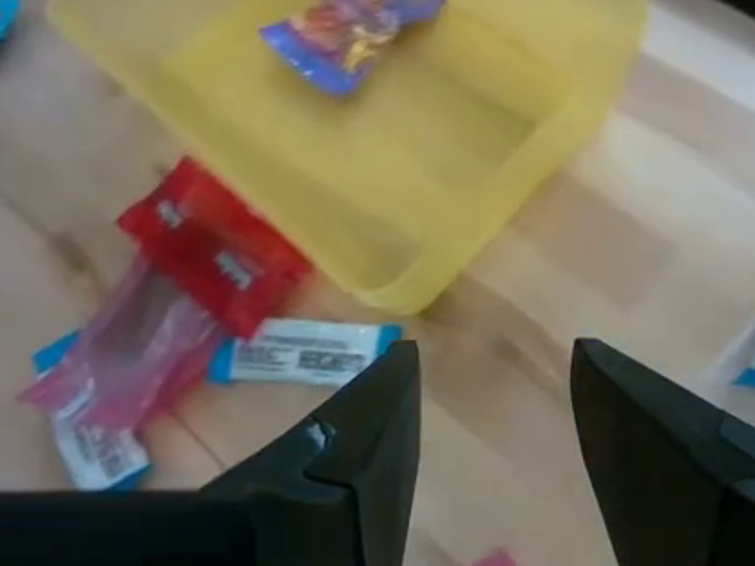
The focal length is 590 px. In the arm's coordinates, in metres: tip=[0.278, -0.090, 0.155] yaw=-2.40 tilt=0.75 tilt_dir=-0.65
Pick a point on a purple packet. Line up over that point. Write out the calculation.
Purple packet: at (353, 2)
Going straight down, the gripper lands at: (543, 451)
Gap right in the picture ≈ -0.095 m
Gap up in the picture ≈ 0.250 m
Picture right, in the arm's axes = (cos(yaw), sin(yaw)) = (cos(-2.40), sin(-2.40)) = (-0.737, -0.675)
Picture up, in the arm's axes = (-sin(yaw), cos(yaw)) = (0.675, -0.737)
Move = gap right · picture right + gap up · picture up = -0.095 · (-0.737, -0.675) + 0.250 · (0.675, -0.737) = (0.239, -0.120) m
New position = tip + move = (0.278, -0.090) + (0.239, -0.120) = (0.517, -0.210) m
Distance to move = √(0.239² + (-0.120)²) = 0.267 m
Already lined up (within 0.02 m)? 0.267 ≥ 0.02, so no
